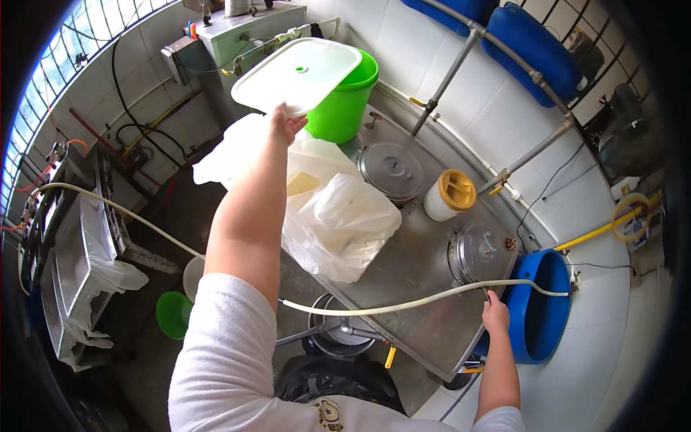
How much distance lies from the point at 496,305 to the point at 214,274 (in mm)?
694

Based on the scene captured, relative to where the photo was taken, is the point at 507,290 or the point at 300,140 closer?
the point at 300,140

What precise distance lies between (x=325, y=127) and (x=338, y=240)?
404 millimetres

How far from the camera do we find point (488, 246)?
2.185 ft

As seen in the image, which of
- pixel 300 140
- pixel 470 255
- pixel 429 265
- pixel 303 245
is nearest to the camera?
pixel 303 245

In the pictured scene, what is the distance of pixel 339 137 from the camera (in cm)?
77.5

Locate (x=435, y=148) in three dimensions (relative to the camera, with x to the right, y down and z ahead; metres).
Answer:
(0.489, -0.371, 1.031)

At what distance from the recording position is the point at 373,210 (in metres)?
0.597

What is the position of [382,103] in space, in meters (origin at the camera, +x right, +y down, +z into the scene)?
(0.253, -0.714, 1.205)

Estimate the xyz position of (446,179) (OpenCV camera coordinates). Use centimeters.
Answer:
(33.7, -12.9, 64.3)

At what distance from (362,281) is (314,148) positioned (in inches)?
16.71

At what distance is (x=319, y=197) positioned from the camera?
0.548 m

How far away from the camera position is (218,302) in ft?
0.610

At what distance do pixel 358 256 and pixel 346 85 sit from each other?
47.9 cm

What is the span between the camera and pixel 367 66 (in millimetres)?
575

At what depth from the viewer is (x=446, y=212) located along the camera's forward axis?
693 millimetres

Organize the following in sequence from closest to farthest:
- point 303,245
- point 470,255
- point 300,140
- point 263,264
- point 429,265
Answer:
point 263,264 → point 303,245 → point 300,140 → point 470,255 → point 429,265

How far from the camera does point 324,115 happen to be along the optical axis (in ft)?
2.161

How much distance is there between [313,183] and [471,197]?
20.39 inches

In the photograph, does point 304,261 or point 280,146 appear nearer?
point 280,146

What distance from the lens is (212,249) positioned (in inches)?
9.62

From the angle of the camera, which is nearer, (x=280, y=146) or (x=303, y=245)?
(x=280, y=146)

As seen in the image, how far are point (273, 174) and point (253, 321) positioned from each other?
0.792 feet
